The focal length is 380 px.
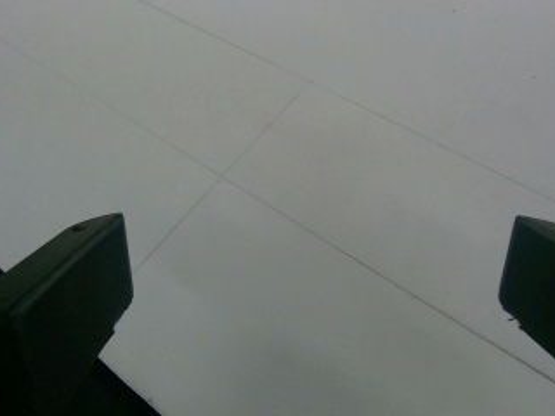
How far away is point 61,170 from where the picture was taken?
225 millimetres

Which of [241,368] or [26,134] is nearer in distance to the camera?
[241,368]

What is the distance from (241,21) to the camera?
285mm

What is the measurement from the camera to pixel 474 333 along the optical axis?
0.176m

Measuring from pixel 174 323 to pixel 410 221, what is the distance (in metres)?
0.133

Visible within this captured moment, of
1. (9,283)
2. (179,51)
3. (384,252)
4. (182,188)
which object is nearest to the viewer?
(9,283)

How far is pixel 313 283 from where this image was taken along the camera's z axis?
0.190 metres

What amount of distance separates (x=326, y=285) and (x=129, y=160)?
138mm

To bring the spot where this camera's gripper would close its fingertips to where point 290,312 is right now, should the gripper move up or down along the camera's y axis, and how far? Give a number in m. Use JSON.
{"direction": "down", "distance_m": 0.045}

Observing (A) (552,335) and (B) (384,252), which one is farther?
(B) (384,252)

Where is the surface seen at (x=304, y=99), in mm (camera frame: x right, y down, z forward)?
(18, -71, 247)

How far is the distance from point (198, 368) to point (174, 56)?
209mm

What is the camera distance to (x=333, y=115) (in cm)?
24.0

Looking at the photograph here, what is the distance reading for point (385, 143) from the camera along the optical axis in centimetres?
22.9

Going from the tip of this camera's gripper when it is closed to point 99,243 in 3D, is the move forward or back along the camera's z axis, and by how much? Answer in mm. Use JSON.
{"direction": "back", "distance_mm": 34}

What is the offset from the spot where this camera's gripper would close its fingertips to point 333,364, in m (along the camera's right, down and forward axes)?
(0.017, 0.065, 0.059)

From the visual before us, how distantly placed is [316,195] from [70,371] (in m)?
0.162

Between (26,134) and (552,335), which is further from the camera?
(26,134)

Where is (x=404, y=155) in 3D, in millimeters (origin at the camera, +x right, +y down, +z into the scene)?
(76, -32, 225)

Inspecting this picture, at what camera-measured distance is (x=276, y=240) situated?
0.201m

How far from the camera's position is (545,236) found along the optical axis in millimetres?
80

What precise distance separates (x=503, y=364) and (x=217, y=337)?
0.432 ft

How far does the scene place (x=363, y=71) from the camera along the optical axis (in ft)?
0.847

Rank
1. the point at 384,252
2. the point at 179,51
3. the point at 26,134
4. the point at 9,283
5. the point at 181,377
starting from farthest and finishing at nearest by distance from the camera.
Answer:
the point at 179,51 > the point at 26,134 > the point at 384,252 > the point at 181,377 > the point at 9,283

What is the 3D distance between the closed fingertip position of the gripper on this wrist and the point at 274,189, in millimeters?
105

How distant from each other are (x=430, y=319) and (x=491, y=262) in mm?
46

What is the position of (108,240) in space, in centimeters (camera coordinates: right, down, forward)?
(-3.6, 0.7, 8.1)
